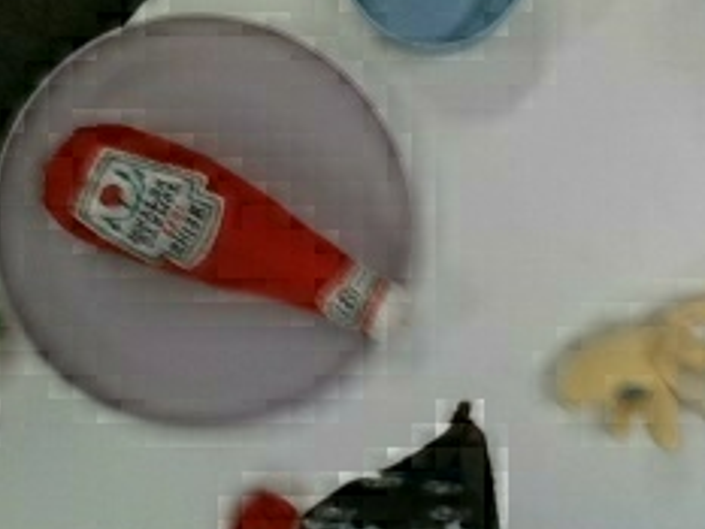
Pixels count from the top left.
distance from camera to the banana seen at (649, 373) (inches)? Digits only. 22.6
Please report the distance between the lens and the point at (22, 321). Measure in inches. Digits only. 23.9
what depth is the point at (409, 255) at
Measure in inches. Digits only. 23.3
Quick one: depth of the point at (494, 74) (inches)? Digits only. 23.4
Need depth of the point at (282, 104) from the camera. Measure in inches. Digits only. 23.8
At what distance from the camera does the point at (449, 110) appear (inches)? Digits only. 23.5
